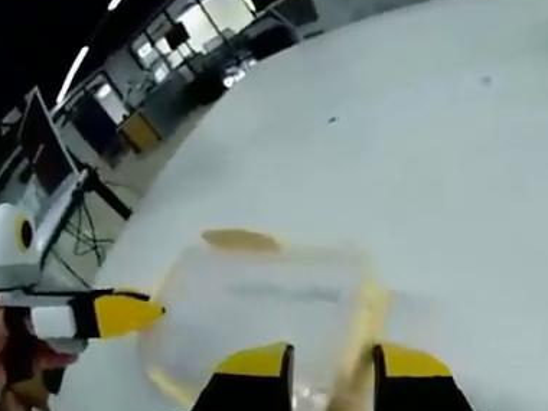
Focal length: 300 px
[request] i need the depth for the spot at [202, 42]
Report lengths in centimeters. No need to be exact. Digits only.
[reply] 470
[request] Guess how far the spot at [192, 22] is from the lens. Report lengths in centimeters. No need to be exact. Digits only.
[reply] 459
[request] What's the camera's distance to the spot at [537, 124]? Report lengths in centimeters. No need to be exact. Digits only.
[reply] 20
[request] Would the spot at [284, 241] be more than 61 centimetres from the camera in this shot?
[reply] no
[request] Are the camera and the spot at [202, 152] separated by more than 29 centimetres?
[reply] yes
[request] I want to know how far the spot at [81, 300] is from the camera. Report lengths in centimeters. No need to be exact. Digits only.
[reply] 17
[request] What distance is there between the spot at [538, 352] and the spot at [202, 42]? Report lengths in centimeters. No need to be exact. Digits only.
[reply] 562
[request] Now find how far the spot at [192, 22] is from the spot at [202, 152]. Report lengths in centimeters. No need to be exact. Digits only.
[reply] 521
